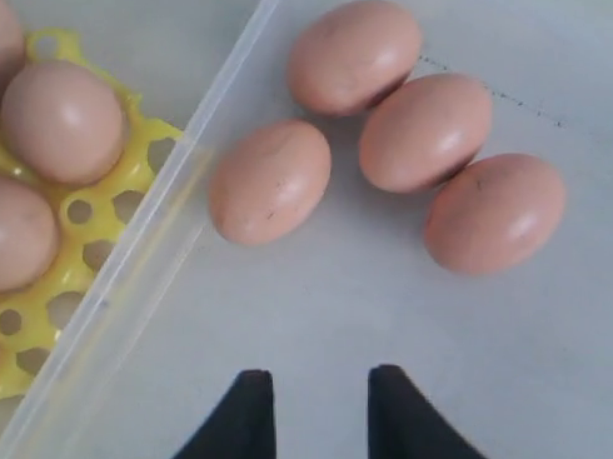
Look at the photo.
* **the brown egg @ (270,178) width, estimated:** 5.7 centimetres.
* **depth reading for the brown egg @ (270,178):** 23.8 centimetres.
